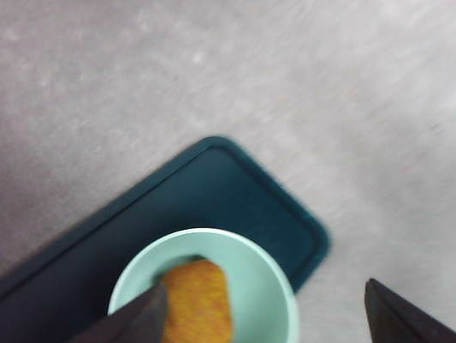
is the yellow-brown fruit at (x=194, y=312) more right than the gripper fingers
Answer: no
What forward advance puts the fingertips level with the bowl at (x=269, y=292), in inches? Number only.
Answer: 5.8
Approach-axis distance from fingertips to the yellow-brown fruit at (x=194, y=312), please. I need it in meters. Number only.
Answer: 0.118
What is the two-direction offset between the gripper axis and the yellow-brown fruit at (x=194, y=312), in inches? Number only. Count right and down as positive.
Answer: -2.0, 3.8
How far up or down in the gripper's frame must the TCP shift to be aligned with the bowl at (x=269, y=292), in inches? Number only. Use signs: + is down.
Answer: 3.9
